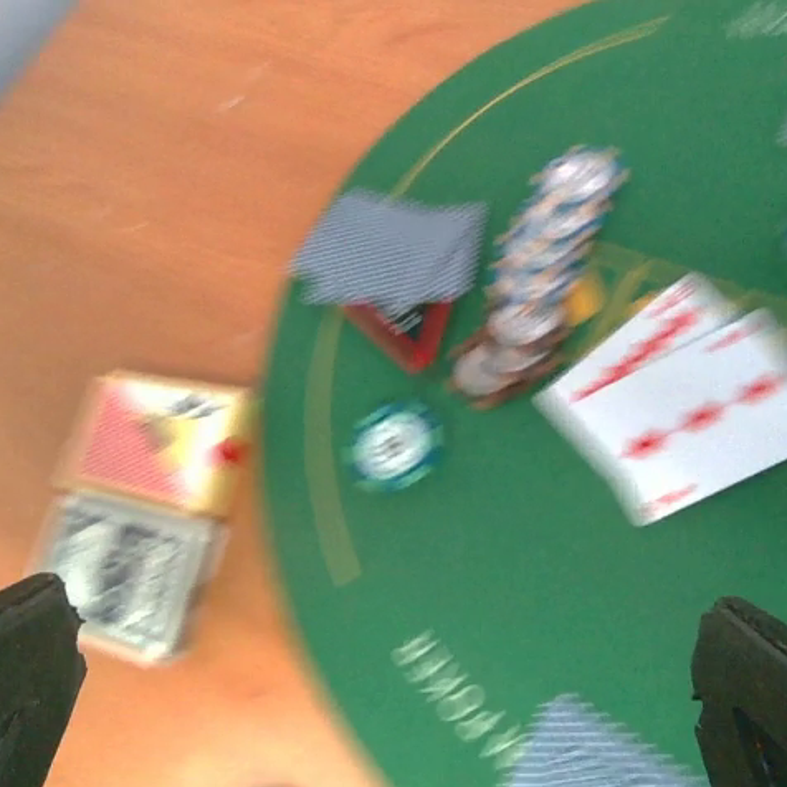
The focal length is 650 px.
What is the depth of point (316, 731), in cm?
28.3
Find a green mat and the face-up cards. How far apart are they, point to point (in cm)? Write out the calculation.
Green mat: pixel (516, 663), depth ~ 26.8 cm
Face-up cards: pixel (690, 399), depth ~ 28.3 cm
Offset in the image plane ~ 13.6 cm
Depth offset = 28.3 - 26.8 = 1.5 cm
Straight-line distance = sqrt(offset in the image plane**2 + depth offset**2) = sqrt(13.6**2 + 1.5**2) = 13.7 cm
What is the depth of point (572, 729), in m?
0.25
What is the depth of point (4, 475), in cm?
38.3
